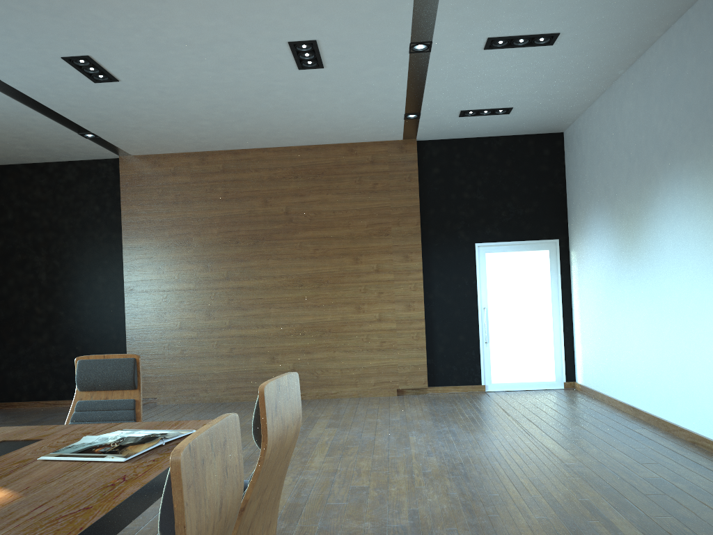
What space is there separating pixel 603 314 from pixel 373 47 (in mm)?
4303

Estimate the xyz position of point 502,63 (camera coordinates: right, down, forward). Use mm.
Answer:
(1473, -2344, 6228)

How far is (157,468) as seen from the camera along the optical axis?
2207mm

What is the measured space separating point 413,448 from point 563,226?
4.75m

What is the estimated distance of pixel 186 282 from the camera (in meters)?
9.13

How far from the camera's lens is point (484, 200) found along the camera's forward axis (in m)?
9.00

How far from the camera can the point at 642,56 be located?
6165mm

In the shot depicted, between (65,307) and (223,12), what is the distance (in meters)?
6.06

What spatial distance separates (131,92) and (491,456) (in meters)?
5.18

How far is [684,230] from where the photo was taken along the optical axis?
5.46m

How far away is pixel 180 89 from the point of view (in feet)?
21.5

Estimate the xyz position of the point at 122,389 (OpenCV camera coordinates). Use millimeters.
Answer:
(-1360, 541, 3590)

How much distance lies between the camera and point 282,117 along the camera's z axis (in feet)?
25.1

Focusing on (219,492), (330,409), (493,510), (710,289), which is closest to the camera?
(219,492)

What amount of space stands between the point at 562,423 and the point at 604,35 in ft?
12.6

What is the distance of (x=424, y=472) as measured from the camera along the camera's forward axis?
16.0ft

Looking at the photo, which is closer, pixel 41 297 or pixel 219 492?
pixel 219 492

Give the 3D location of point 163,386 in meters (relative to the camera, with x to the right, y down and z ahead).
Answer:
(-2.85, 1.33, 9.12)

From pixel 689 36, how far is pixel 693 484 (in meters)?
3.65

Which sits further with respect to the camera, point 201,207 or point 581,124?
point 201,207

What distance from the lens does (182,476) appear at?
1.05 metres

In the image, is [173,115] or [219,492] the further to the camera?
[173,115]

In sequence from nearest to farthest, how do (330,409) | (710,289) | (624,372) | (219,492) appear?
(219,492)
(710,289)
(624,372)
(330,409)
